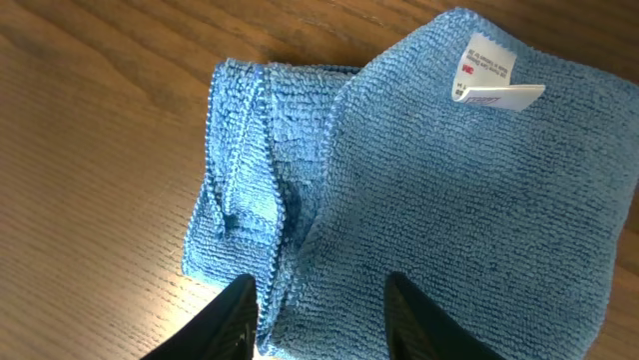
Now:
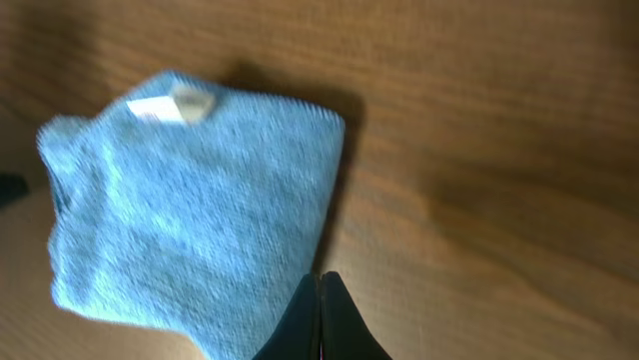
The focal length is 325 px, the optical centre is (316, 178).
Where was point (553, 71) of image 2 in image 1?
out of view
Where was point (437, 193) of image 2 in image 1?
hidden
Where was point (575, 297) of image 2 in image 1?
out of view
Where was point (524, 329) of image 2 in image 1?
out of view
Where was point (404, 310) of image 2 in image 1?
hidden
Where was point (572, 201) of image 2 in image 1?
out of view
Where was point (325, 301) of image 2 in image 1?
on the gripper
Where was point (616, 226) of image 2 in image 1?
out of view
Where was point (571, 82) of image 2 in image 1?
out of view
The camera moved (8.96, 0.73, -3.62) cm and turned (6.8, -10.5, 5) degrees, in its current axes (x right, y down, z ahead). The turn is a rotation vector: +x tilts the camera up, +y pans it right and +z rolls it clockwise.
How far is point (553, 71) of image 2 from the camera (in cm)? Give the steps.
In image 1: out of view, so can't triangulate
Estimated depth: about 14.1 cm
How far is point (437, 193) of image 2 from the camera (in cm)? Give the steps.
In image 1: hidden, so can't triangulate
Estimated depth: about 15.2 cm
